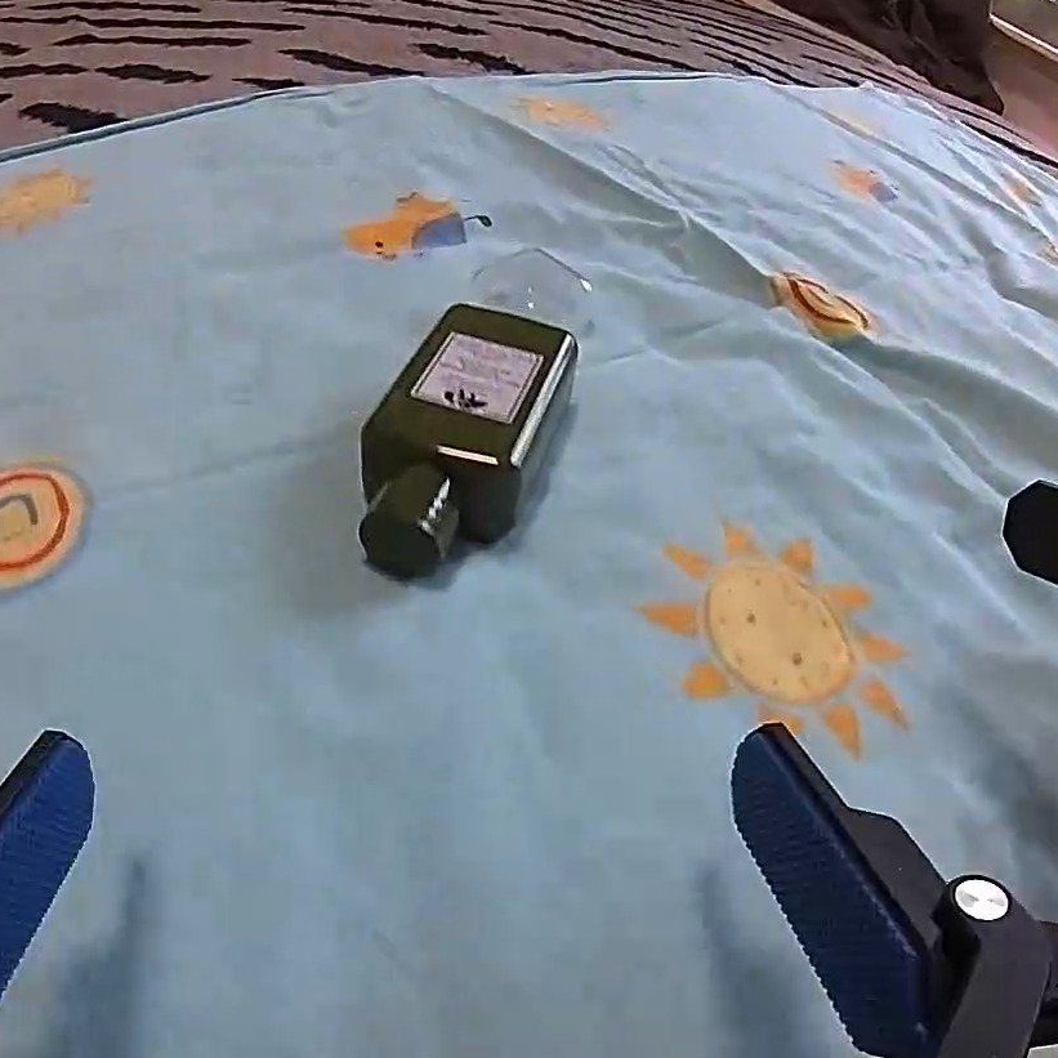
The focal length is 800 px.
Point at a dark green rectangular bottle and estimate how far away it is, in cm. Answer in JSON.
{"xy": [456, 442], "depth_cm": 17.8}
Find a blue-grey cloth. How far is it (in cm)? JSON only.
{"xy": [414, 1017], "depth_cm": 11.3}
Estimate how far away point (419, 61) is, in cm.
46.7
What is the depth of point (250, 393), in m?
0.22
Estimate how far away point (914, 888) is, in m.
0.07
